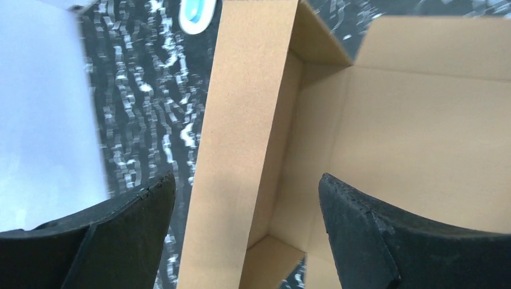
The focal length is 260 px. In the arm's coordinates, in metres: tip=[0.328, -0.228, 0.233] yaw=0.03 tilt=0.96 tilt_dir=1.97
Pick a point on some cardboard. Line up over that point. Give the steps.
Cardboard: pixel (393, 121)
Going straight down, the gripper lands at: (324, 159)
Gap right in the picture ~ 0.078 m
Gap up in the picture ~ 0.046 m
Picture right, in the arm's axes = (cos(yaw), sin(yaw)) = (cos(0.03), sin(0.03)) = (1.000, 0.030)
Picture up, in the arm's axes = (-sin(yaw), cos(yaw)) = (-0.030, 1.000)
Move = gap right * picture right + gap up * picture up = 0.078 * (1.000, 0.030) + 0.046 * (-0.030, 1.000) = (0.077, 0.048) m
New position = tip + move = (0.328, -0.228) + (0.077, 0.048) = (0.405, -0.180) m
Length of the move = sqrt(0.077**2 + 0.048**2) = 0.091 m
Lined up before moving (within 0.02 m)? 0.091 >= 0.02, so no
